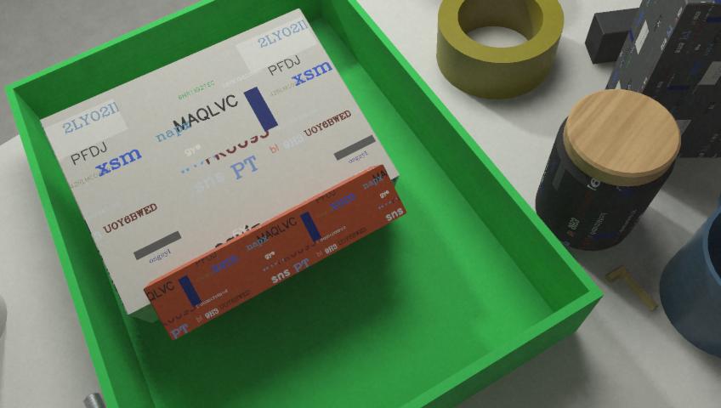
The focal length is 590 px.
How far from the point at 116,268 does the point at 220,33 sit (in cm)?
26.8

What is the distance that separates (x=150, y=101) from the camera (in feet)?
1.419

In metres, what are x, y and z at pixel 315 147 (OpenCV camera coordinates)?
(-0.033, -0.041, 0.431)

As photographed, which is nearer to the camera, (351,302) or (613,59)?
(351,302)

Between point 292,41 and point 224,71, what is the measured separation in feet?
0.189

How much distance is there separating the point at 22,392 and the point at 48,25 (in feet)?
5.788

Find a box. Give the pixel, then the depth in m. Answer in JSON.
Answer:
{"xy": [274, 251], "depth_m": 0.382}

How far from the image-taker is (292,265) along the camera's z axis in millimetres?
384

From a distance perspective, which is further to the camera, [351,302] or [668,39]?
[351,302]

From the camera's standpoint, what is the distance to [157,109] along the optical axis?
0.431 meters

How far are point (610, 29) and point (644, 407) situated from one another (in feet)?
1.051

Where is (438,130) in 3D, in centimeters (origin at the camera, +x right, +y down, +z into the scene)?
(6.2, -5.9, 47.3)

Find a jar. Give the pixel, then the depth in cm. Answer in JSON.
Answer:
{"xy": [606, 167], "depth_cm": 37.3}

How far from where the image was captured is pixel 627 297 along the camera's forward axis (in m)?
0.443

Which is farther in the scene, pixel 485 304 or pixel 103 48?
pixel 103 48

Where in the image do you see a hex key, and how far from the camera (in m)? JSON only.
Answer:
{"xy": [633, 285], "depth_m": 0.441}

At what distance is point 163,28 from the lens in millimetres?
529

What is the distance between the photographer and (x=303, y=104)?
440 millimetres

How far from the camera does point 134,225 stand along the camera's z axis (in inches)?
15.96

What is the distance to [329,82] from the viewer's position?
0.447 meters
